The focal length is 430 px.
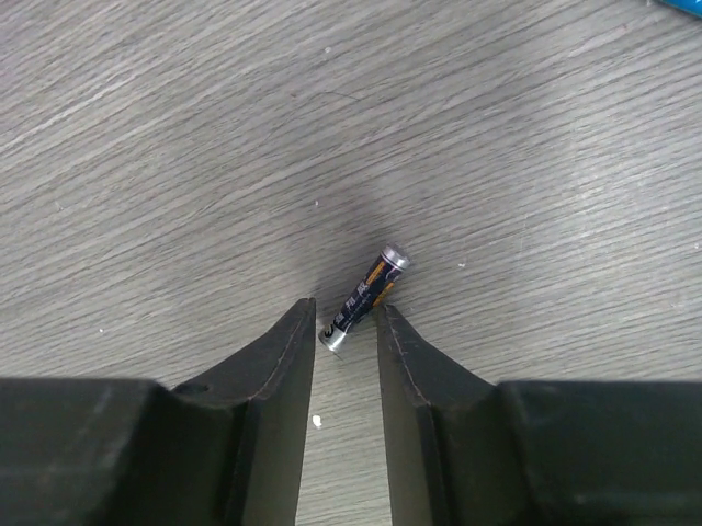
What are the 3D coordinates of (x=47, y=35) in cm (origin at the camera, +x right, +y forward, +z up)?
(-10.9, 15.2, 8.1)

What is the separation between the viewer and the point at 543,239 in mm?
137

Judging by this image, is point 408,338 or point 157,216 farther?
point 157,216

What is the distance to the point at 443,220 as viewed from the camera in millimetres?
142

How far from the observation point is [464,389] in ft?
0.252

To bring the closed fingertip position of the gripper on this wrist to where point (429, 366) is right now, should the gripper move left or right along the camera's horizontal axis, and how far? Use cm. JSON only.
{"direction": "right", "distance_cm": 1.9}

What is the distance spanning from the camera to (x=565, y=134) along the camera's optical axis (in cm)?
13.0

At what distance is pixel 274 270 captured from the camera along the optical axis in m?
0.156

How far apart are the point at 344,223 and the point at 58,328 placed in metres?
0.131

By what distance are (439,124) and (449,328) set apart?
6.8 centimetres

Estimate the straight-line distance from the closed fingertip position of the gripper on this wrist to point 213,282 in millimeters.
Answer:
52

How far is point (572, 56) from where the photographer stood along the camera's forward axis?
12.5 centimetres

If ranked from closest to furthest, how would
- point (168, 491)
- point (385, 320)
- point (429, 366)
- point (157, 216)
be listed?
point (168, 491) < point (429, 366) < point (385, 320) < point (157, 216)

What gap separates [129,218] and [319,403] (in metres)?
0.101

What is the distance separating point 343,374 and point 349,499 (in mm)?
55

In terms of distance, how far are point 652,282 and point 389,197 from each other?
3.43 inches

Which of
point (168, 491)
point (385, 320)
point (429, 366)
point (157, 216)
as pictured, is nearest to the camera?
point (168, 491)

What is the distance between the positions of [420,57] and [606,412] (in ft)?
0.407

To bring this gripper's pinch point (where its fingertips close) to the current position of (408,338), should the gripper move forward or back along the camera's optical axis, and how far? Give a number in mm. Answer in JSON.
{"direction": "back", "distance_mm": 40}

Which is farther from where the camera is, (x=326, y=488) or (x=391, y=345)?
(x=326, y=488)

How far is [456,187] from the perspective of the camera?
139 mm

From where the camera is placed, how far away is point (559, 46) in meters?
0.125

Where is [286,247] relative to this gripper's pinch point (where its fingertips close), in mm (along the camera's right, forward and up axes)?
(-21, 4, 24)

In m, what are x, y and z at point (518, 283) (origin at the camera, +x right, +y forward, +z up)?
(0.055, 0.142, -0.007)

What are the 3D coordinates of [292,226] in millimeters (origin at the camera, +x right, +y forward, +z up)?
(-21, 151, 13)

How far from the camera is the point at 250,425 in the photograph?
0.051 metres
